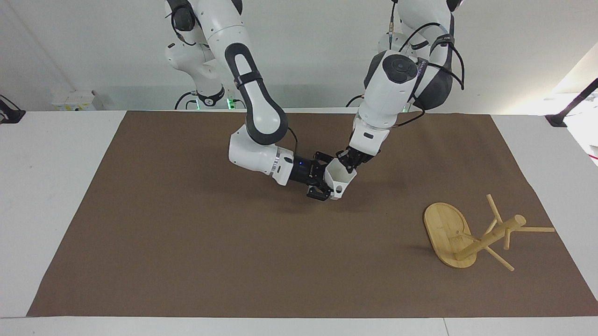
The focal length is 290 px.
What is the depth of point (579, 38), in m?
1.678
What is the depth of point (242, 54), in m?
0.692
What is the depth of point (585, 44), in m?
1.720
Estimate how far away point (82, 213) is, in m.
0.947
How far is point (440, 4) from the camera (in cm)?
66.5
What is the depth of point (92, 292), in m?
0.807
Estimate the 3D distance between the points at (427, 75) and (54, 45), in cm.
198.3
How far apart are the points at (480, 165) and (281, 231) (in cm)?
79.4
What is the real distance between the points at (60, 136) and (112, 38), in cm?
74.9
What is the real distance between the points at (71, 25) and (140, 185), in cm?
115.7
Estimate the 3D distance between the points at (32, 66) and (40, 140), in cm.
94.0
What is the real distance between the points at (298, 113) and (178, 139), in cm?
50.0
